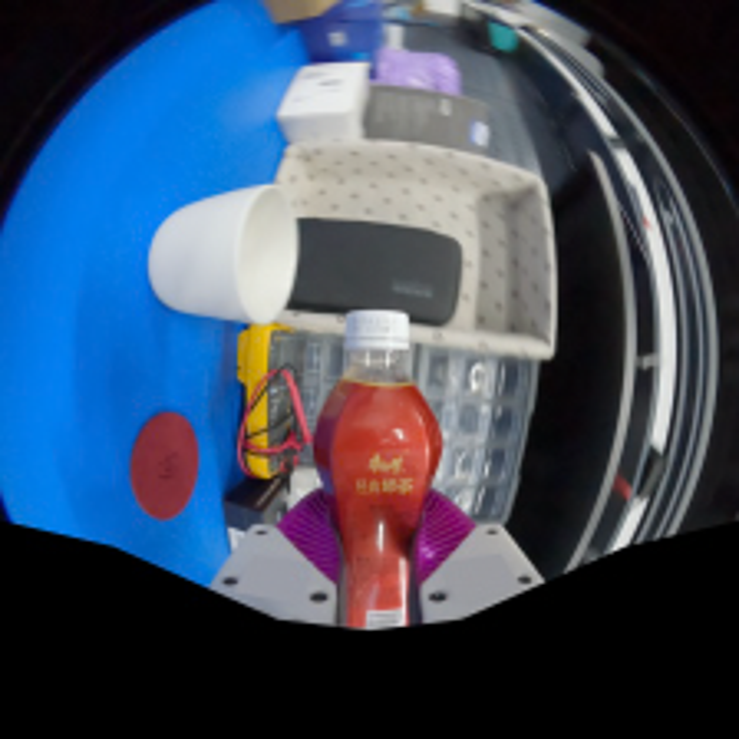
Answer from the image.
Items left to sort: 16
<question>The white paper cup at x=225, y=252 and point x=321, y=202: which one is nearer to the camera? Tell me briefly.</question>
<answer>The white paper cup at x=225, y=252 is nearer the lens.</answer>
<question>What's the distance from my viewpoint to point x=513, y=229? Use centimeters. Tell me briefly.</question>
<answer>Estimated at 35.1 centimetres.</answer>
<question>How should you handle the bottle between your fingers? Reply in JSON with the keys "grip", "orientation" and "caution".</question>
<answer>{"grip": "firm but gentle, so the bottle does not slip or get crushed", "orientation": "keep it upright with the cap on top", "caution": "move smoothly and avoid bumping the cup and bin nearby"}</answer>
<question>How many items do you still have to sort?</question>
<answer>16 items</answer>
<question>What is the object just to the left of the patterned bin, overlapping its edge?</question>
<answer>It is a plain white cup.</answer>
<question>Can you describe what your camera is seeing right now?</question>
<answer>A bottle of reddish drink with a white cap is between my purple-padded gripper fingers. Beyond it are a white cup, a pale patterned bin with a flat black item inside, a clear compartment organizer and a yellow device with red and black leads. On the left is a bright blue surface with a dark red round spot, and more boxes sit toward the top.</answer>
